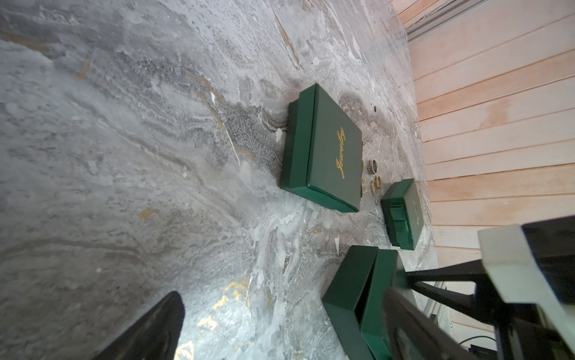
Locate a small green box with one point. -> x=401, y=214
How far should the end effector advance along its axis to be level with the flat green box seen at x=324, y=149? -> Approximately 9.4 centimeters.
